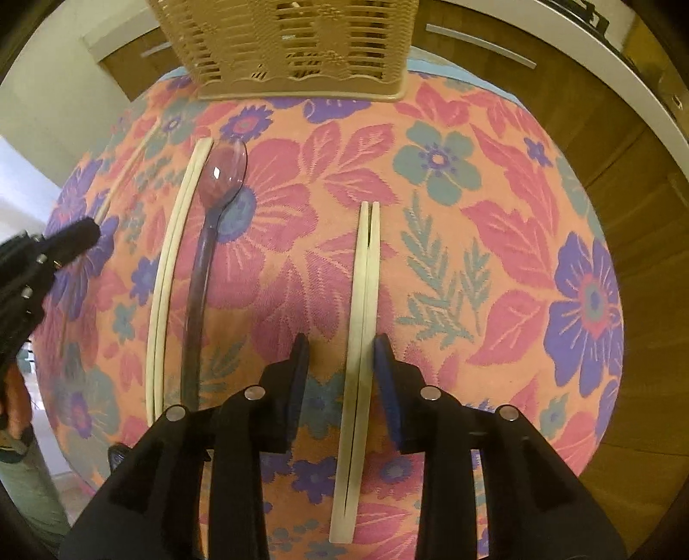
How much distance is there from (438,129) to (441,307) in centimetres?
12.6

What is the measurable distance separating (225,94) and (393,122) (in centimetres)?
14.6

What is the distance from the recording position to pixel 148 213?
0.489 ft

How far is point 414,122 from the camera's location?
0.524 feet

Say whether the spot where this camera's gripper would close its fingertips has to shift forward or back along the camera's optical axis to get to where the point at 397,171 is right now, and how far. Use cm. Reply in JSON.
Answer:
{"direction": "forward", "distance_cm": 2.0}

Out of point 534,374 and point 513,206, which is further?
point 513,206

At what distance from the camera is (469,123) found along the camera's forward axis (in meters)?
0.160

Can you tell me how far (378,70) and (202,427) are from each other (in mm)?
219

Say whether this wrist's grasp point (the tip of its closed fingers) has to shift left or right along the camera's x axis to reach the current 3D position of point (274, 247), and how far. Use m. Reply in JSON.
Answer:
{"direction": "left", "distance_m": 0.038}

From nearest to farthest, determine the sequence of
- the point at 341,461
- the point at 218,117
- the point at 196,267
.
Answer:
the point at 341,461
the point at 196,267
the point at 218,117

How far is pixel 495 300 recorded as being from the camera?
0.130 metres

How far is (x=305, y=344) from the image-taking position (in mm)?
117

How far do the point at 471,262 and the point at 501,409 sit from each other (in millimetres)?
88

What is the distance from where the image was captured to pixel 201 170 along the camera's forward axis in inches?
6.07

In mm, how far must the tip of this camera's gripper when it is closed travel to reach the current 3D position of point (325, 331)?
15

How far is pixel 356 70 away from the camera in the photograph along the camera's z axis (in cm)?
14.3

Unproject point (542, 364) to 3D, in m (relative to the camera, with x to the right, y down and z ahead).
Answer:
(0.120, 0.051, 0.120)

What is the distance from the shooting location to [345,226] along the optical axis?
14.2cm

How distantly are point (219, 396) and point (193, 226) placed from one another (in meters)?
0.103

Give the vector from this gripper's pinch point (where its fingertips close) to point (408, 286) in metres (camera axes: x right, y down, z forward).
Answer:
(0.032, -0.034, 0.004)

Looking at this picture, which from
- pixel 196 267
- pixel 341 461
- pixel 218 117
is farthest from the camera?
pixel 218 117

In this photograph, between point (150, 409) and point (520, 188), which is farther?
point (520, 188)

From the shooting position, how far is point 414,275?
0.135 m

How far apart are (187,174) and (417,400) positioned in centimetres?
19.0

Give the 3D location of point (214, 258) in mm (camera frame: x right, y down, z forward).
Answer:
(-75, -13, 139)

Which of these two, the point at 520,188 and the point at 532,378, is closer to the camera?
the point at 532,378

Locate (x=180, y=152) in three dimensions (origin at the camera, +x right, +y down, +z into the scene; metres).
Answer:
(-0.128, -0.101, 0.161)
